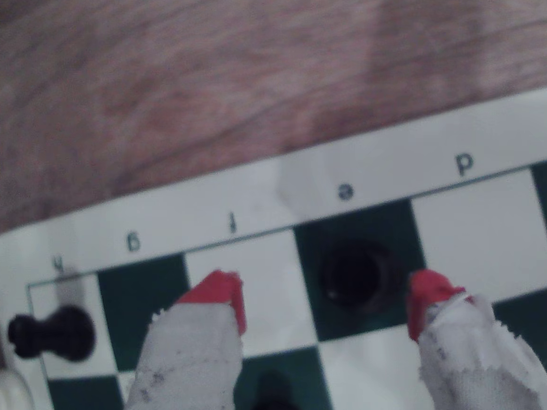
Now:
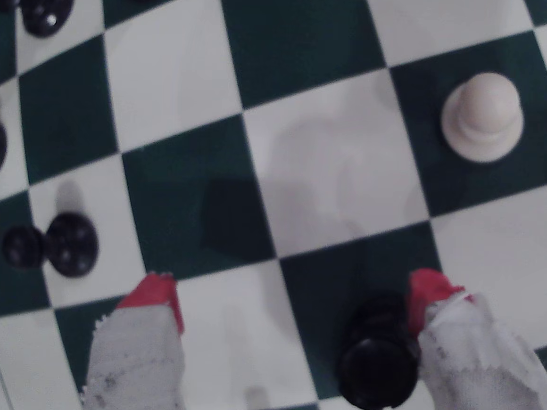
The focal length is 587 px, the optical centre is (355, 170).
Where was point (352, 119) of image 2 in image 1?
out of view
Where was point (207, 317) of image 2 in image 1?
out of view
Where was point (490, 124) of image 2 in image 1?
out of view
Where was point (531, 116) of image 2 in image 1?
out of view
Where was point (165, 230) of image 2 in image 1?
out of view
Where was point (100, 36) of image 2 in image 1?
out of view
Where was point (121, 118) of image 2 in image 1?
out of view
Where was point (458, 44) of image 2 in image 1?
out of view
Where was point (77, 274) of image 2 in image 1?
out of view
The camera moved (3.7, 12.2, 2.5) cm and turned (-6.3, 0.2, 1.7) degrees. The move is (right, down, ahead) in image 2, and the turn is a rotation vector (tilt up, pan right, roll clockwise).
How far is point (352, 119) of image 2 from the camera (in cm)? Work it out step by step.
In image 1: out of view, so can't triangulate
Depth ≈ 13.9 cm
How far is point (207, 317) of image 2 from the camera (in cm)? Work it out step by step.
In image 1: out of view, so can't triangulate
Depth ≈ 14.0 cm
